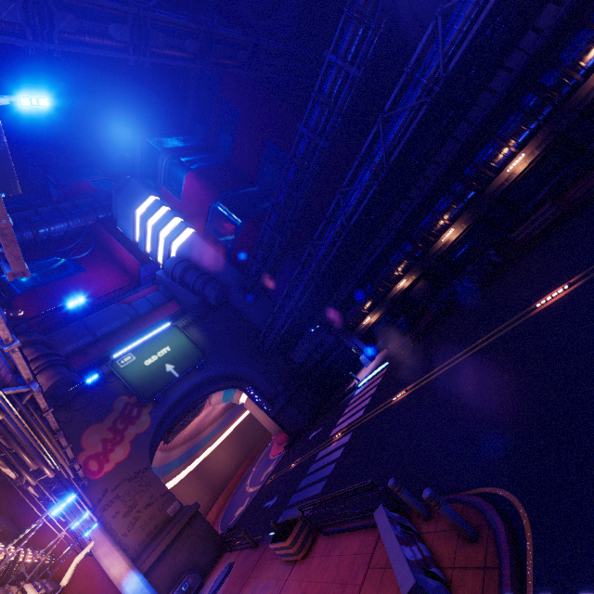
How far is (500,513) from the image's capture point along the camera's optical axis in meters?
5.50

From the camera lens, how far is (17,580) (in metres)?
15.0

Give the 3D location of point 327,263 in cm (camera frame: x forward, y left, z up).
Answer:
(2469, -251, 282)

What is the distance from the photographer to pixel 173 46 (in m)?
19.4

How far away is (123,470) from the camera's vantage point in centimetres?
2391

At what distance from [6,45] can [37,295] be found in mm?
42658

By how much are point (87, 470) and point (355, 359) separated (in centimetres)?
2449

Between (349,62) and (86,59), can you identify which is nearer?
(349,62)

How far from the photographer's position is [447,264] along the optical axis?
20969mm

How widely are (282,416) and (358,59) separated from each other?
109ft

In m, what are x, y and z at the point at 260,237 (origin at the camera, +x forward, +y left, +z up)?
(32.03, 3.95, 6.46)

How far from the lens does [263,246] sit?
3259 centimetres

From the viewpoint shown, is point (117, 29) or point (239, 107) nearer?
point (117, 29)

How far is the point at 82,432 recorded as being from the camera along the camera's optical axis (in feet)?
80.0

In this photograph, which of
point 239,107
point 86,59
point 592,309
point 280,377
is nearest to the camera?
point 592,309

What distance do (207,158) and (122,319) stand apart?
2455 cm

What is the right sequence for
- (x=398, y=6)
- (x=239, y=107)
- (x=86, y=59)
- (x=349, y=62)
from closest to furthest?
(x=349, y=62) < (x=398, y=6) < (x=239, y=107) < (x=86, y=59)

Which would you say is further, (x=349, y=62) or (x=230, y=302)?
(x=230, y=302)

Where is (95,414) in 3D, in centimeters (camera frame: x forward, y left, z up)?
(2553, 1735, -1009)

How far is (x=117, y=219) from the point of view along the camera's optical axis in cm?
4506

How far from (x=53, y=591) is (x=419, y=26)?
4613 centimetres

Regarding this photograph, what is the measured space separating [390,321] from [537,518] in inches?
863

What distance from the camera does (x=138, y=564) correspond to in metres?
20.7
